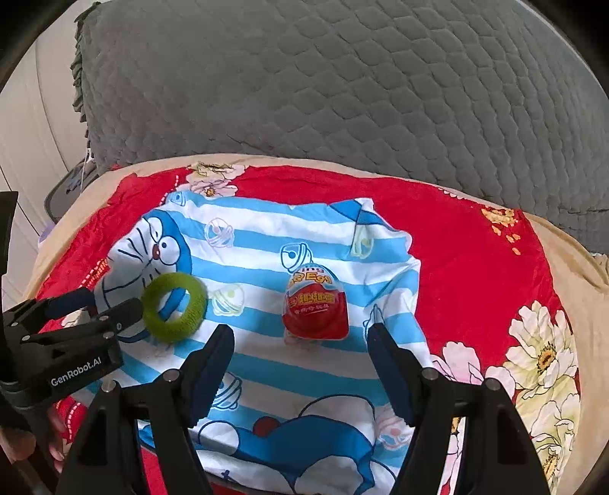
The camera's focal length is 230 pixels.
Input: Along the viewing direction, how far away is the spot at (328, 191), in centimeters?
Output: About 31.7 centimeters from the camera.
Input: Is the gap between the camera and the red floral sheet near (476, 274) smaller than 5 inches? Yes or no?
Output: no
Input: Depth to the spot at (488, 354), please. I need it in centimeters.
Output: The spot at (488, 354) sits about 16.7 centimeters away.
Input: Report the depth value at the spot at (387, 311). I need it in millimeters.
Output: 171 millimeters or so.
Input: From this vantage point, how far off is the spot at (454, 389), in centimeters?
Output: 6.5 centimeters.
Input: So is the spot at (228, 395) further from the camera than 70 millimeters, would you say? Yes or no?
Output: yes
